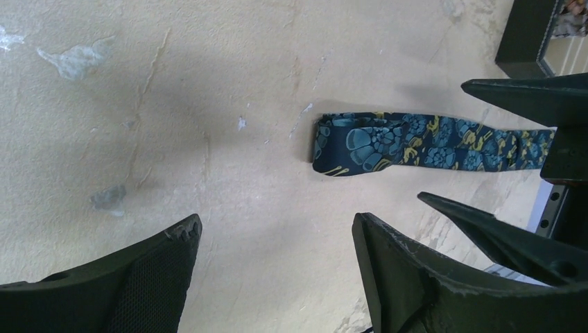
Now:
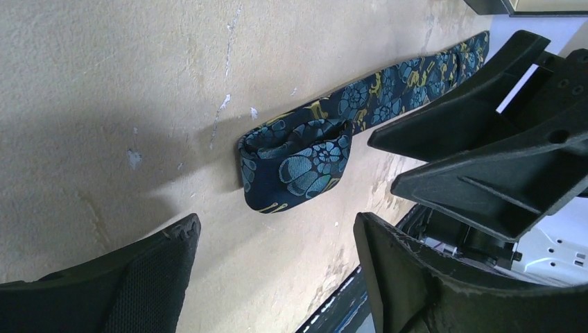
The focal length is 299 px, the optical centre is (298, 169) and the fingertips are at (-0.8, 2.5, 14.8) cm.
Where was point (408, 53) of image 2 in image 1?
[466, 119]
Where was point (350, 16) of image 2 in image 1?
[413, 76]
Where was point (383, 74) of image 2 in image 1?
[441, 119]
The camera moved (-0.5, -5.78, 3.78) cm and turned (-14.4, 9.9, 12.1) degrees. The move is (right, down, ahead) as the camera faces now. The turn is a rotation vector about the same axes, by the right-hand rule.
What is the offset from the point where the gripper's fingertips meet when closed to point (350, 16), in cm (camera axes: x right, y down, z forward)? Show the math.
Same point in image 1: (413, 76)
Lens distortion: small
Without the rotation = (413, 76) rotated by (14.4, -9.9, -12.1) degrees = (336, -28)
Parallax in y = -28 − 16 = -44 px
Pixels from centre = -28 − 169 = -197 px
Depth = (focal length × move down − pixels from centre × move ahead) / parallax = (299 × (-5.78) − (-197) × 3.78) / (-44) = (-1728.22 − (-744.66)) / (-44) = -983.56 / (-44) = 22.4 cm
Right of the camera = (x − centre x) × depth / focal length = (350 − 298) × 22.4 / 299 = 3.9 cm
Down from the camera = (y − centre y) × depth / focal length = (16 − 169) × 22.4 / 299 = -11.5 cm
Offset = (right, down, depth) − fingertips = (3.9, -11.5, 22.4) − (-0.8, 2.5, 14.8) = (4.7, -14.0, 7.6) cm
Would closing now pinch that exact spot? no
